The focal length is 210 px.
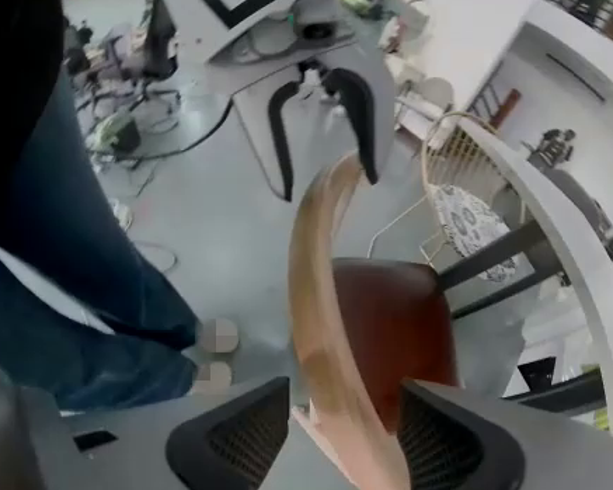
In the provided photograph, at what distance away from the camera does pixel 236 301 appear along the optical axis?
798 mm

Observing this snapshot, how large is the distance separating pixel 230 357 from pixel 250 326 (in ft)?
0.436

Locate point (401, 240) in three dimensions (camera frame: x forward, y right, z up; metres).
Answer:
(1.153, 0.553, 0.034)

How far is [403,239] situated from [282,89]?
46.88 inches

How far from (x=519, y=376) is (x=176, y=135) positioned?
115.10 inches

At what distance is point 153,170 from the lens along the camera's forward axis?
1.115m

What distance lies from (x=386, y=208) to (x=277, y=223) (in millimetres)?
726

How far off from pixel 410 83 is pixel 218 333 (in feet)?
8.536

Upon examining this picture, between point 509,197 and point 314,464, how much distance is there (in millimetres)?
3936

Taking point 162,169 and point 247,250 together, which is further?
point 162,169

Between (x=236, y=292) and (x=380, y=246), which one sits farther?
(x=380, y=246)

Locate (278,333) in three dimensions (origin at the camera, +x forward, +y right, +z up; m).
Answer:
(0.757, -0.113, -0.331)

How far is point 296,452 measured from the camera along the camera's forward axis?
1.780 feet

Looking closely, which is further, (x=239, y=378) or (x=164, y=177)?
(x=164, y=177)

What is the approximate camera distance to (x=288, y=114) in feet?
6.197

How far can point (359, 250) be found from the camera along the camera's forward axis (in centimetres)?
105.1

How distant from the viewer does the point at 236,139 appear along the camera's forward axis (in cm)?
140.5

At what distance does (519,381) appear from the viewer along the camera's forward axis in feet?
2.598

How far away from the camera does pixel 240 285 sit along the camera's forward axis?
83.8 centimetres

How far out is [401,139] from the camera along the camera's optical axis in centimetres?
216.3

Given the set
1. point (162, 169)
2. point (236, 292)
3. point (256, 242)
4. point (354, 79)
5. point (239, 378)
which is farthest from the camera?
point (162, 169)

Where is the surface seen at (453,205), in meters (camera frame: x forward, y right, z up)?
(0.641, 0.515, 0.155)

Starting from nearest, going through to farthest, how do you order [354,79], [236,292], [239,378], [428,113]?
[354,79], [239,378], [236,292], [428,113]
